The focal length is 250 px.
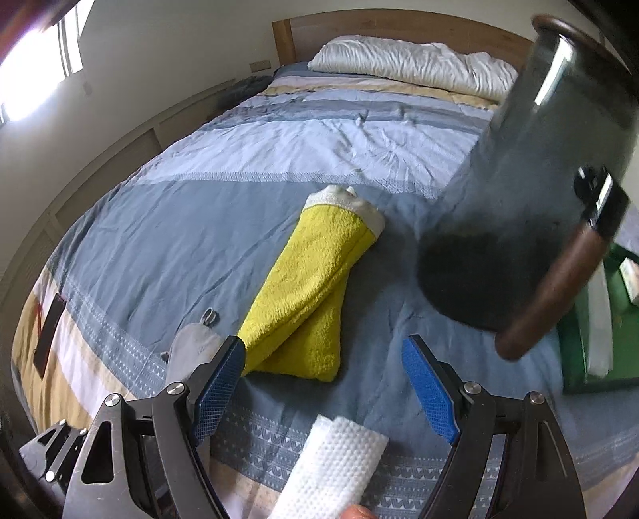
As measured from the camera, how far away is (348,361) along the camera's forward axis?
0.533 feet

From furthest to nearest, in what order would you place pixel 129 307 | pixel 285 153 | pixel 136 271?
pixel 285 153 > pixel 136 271 > pixel 129 307

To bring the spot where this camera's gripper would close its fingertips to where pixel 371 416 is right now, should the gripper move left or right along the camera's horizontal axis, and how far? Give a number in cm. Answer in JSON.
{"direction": "right", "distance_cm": 2.9}

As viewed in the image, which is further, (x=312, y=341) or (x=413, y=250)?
(x=413, y=250)

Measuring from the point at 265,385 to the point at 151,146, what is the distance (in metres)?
1.481

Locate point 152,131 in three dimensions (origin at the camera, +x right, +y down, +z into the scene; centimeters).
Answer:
(-95.0, -78.8, 97.9)

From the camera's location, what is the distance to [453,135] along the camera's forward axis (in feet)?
1.377

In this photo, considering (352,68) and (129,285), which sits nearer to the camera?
(129,285)

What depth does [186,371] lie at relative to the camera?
15.9 cm

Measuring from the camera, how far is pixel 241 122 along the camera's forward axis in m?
0.615

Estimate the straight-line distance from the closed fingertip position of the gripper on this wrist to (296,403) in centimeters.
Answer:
5.4

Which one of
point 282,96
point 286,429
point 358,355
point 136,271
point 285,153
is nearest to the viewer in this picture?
point 286,429

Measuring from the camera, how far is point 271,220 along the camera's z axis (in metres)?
0.265

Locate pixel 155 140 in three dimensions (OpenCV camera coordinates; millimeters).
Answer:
(-944, -745, 1022)

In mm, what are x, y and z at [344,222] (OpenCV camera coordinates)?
(17, -40, 197)

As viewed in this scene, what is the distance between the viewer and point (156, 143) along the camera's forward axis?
1.043m

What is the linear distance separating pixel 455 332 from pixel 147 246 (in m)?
0.356

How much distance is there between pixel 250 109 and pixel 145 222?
667 millimetres

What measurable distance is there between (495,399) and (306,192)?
0.283 metres

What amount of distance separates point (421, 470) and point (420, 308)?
120 mm

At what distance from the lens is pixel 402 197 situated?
0.273 metres

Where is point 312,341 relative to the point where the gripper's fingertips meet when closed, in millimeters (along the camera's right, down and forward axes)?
(-9, 8, 33)

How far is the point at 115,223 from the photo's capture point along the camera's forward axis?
0.334m

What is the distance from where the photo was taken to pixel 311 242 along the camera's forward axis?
18.7 cm

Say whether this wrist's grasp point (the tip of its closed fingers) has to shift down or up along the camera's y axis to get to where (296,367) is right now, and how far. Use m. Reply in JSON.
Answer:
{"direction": "down", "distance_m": 0.026}

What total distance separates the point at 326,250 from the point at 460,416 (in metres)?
0.140

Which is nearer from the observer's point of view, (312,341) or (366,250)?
(312,341)
